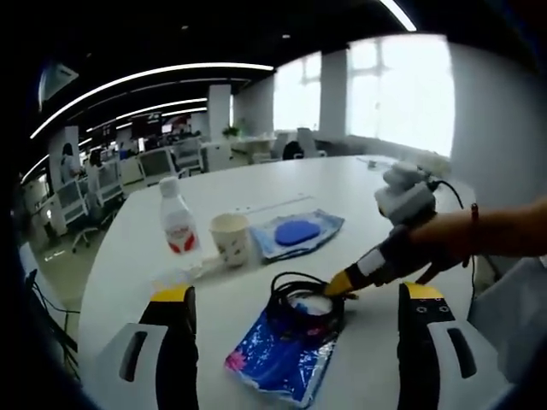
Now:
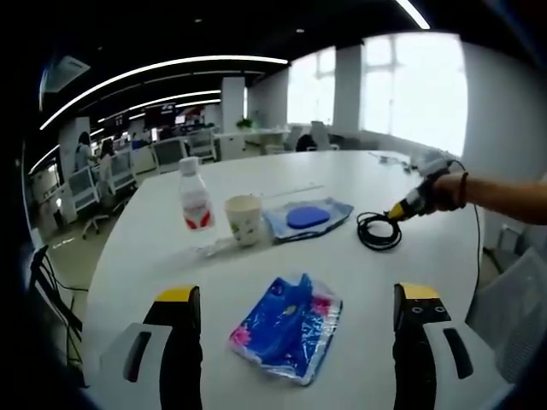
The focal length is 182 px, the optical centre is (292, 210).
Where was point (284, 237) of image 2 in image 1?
[272, 257]
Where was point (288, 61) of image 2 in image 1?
[274, 68]
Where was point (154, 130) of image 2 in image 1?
[140, 140]
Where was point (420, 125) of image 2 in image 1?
[406, 127]
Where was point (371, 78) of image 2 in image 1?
[357, 82]
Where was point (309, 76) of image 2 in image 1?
[295, 82]
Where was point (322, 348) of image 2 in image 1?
[319, 372]
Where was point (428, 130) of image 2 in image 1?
[415, 132]
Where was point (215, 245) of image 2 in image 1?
[202, 266]
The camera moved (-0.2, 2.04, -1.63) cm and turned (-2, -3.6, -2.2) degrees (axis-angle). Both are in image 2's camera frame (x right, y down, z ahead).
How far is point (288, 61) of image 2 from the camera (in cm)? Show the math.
In image 1: (274, 68)
Lens distortion: too large to triangulate
Depth by eye ~ 352.8 cm
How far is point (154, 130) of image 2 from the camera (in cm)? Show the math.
In image 1: (140, 140)
Lens distortion: too large to triangulate
Depth by eye ~ 220.8 cm
